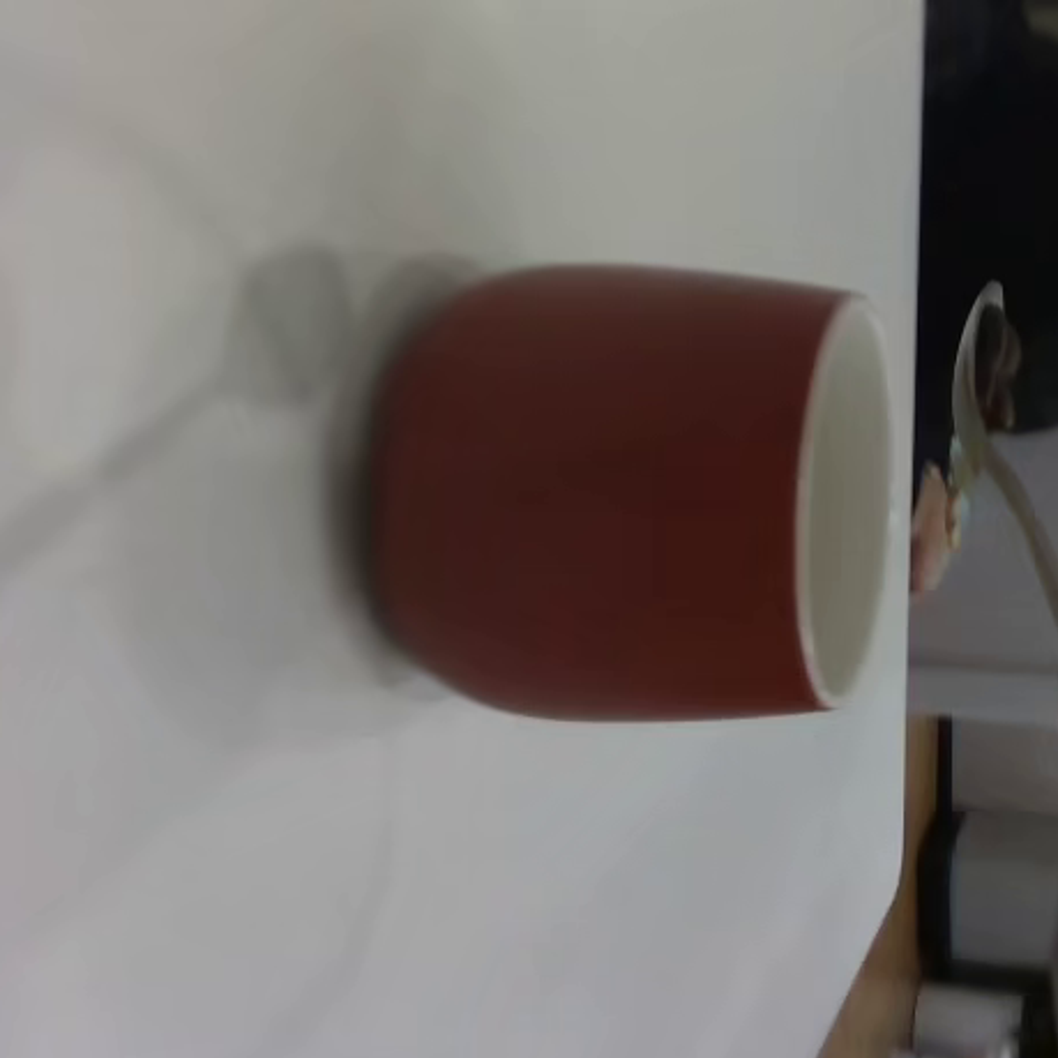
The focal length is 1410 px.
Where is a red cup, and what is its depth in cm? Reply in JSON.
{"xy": [632, 462], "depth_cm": 25.0}
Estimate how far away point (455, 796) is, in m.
0.317
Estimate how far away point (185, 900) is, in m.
0.233
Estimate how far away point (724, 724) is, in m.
0.507
